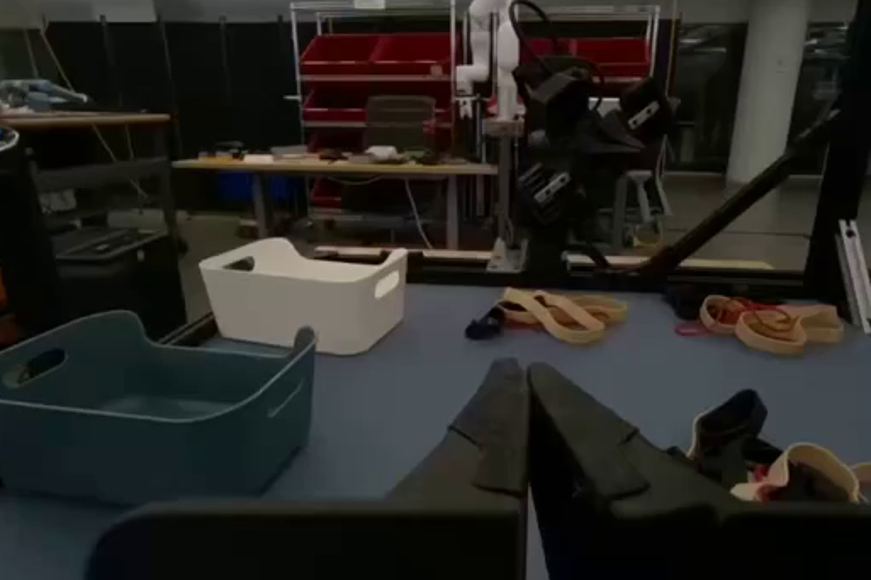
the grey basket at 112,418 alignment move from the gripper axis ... left: 8.3 inches / down: 4.3 inches
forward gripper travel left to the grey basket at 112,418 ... 6.3 inches
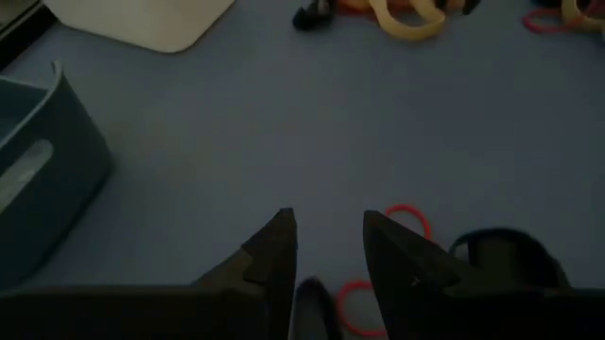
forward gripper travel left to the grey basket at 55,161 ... 3.0 inches
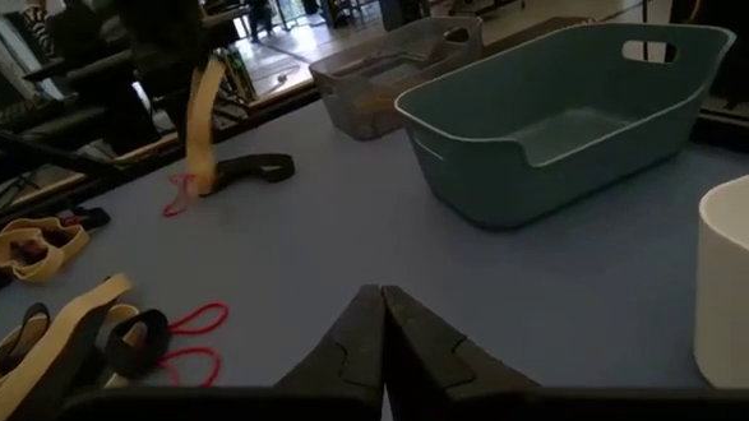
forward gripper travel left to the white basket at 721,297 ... 1.4 inches
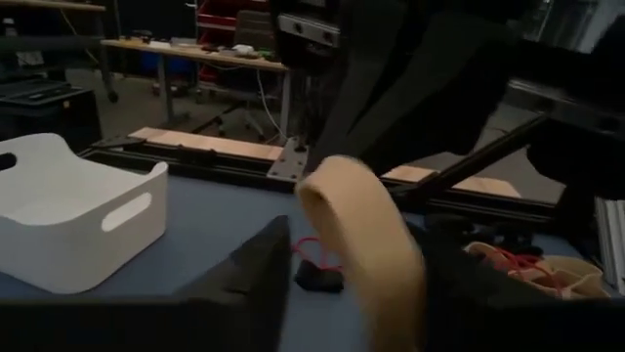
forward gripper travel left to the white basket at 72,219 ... 4.7 inches
